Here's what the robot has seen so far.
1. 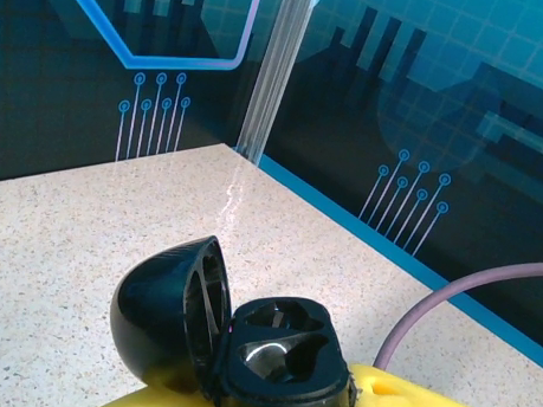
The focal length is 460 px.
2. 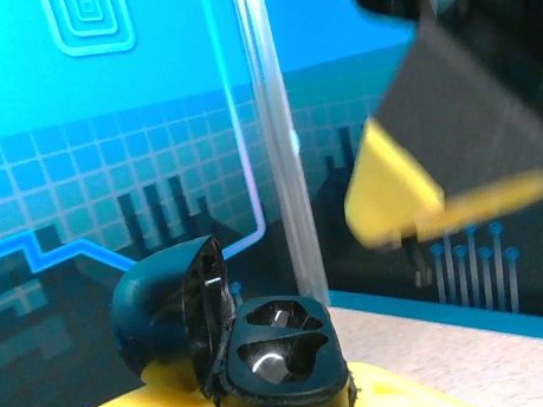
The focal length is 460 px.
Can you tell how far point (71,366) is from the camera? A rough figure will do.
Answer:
I'd say 56 centimetres.
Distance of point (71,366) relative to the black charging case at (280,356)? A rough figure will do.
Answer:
Roughly 58 centimetres.
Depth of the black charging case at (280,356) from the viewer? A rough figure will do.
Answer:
7 centimetres, roughly.
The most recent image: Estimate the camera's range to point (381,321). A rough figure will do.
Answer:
72 centimetres or so.
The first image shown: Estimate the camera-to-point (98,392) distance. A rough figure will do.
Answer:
Depth: 37 centimetres.
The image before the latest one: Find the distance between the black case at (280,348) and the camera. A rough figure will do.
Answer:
The black case at (280,348) sits about 8 centimetres away.
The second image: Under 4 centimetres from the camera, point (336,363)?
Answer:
No.
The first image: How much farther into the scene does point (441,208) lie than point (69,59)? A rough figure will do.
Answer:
Looks like 14 centimetres.
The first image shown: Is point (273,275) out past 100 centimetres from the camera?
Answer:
No.
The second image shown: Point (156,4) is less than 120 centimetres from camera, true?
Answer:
Yes.
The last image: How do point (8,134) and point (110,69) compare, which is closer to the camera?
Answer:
Looks like point (8,134).
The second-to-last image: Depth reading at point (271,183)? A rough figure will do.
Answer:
I'd estimate 78 centimetres.
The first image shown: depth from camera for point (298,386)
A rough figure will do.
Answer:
6 centimetres from the camera.
